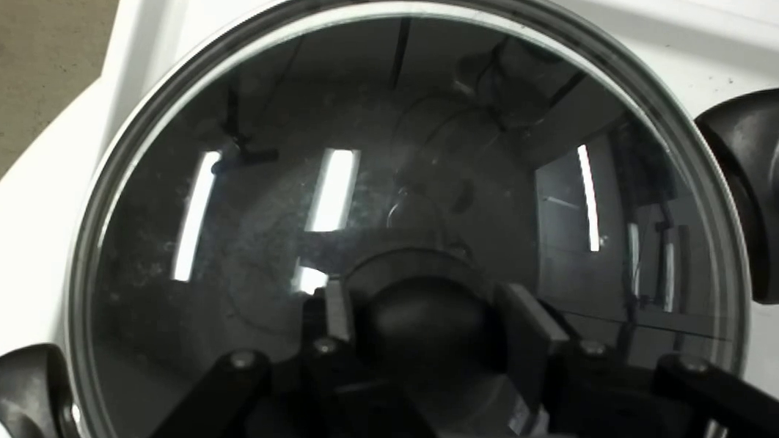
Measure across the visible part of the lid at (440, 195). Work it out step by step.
Real span ≈ 23.6 cm
Opposite edges: (74, 256), (706, 152)
Span in pixels = √((706 - 74)² + (256 - 152)²) = 640 px
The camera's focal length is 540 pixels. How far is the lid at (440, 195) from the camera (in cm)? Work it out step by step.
Depth = focal length · real span / span in pixels = 540 · 23.6 / 640 = 19.9 cm
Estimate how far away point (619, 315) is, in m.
0.208
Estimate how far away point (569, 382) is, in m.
0.114
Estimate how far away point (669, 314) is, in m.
0.204
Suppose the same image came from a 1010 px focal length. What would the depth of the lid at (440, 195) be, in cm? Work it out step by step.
Depth = focal length · real span / span in pixels = 1010 · 23.6 / 640 = 37.2 cm
